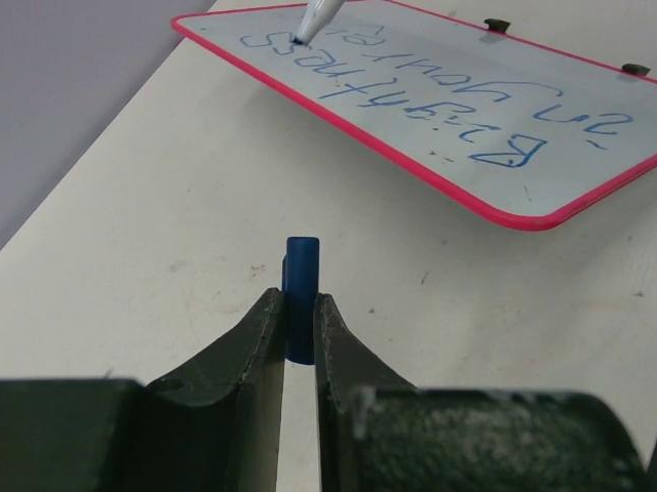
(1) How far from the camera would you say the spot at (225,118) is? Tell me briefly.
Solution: Depth: 574 mm.
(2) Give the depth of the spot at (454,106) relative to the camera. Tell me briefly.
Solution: The camera is 309 mm from the spot at (454,106).
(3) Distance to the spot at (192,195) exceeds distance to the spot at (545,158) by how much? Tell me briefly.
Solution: Roughly 266 mm farther from the camera.
